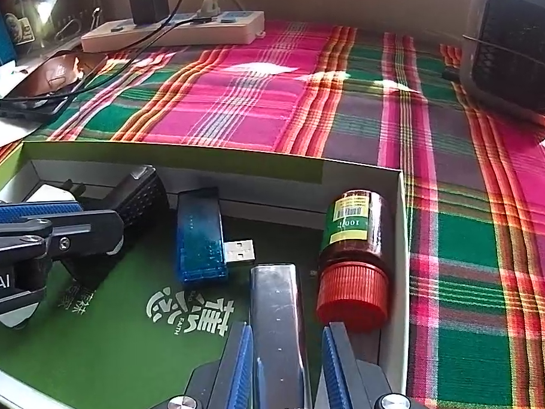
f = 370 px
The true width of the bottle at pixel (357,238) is 29 mm.
